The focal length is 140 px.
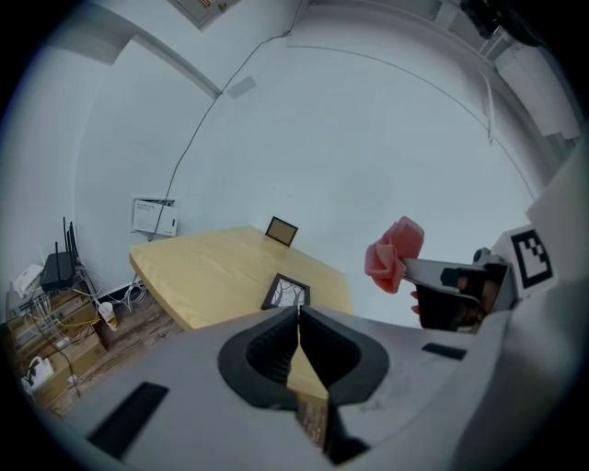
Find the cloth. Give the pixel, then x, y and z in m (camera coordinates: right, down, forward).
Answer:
[395, 254], at (0.123, 0.024, 0.149)

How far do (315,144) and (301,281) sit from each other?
66.3cm

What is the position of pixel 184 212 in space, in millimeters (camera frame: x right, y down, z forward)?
(-818, -172, 863)

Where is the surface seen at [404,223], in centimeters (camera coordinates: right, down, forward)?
(14.0, -1.6, 15.2)

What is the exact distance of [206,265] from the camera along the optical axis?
0.318 m

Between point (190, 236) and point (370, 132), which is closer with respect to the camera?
point (190, 236)

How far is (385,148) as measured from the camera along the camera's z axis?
57.2 cm

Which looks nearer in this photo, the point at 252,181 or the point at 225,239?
the point at 225,239

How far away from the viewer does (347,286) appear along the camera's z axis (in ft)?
1.845

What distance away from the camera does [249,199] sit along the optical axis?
75.2 cm

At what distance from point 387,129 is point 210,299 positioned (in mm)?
1005

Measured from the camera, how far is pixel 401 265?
0.142m

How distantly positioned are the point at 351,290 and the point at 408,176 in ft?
2.216

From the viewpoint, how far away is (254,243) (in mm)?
577

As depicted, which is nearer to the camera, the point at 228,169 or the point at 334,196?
the point at 334,196

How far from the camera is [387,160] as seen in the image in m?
0.578

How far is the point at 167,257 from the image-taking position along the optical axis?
267mm

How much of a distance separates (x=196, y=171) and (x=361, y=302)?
1341 millimetres
